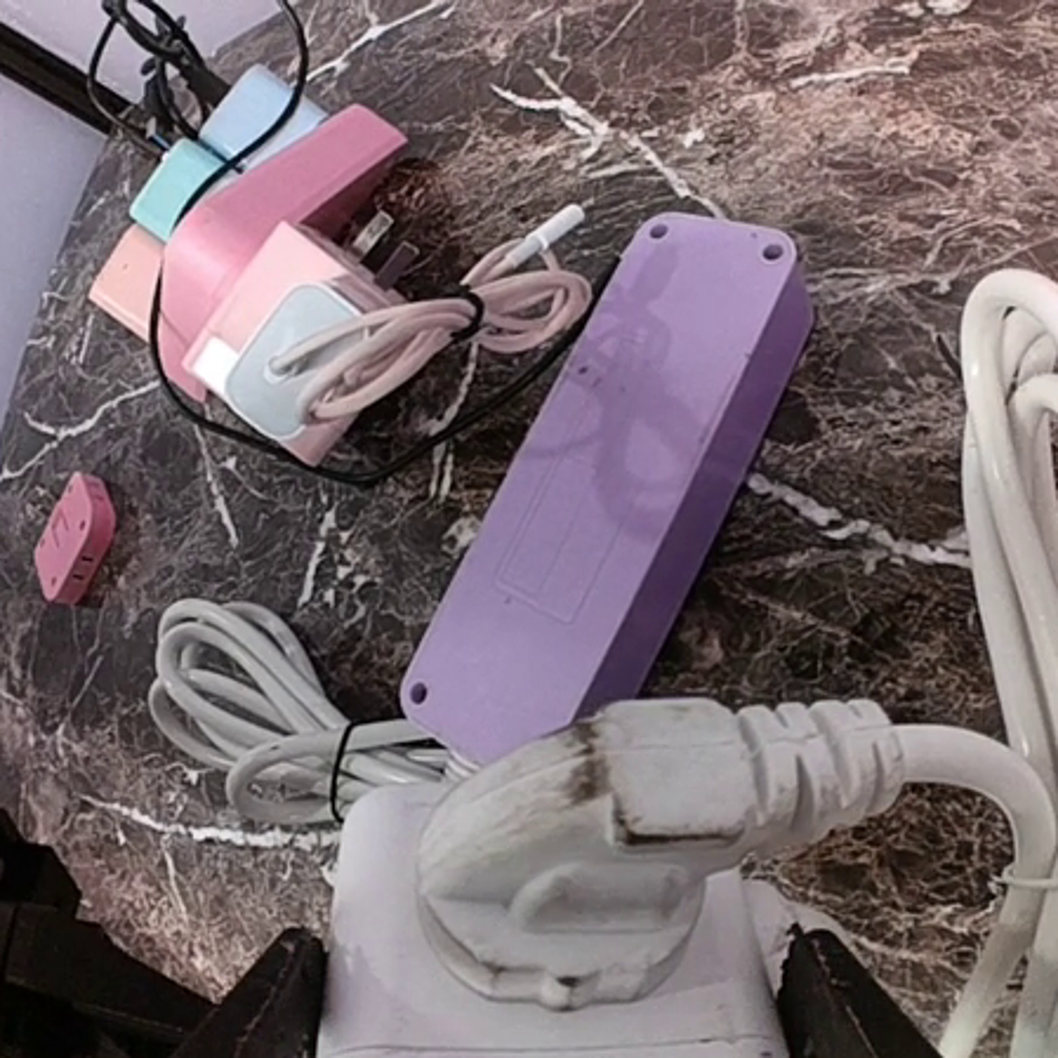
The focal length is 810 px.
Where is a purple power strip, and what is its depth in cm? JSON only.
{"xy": [573, 578], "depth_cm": 19.7}
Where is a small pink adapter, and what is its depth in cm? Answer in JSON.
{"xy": [81, 524], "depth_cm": 38.0}
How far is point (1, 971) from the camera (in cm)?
12.1
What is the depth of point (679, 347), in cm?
20.1
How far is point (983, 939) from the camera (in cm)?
16.4
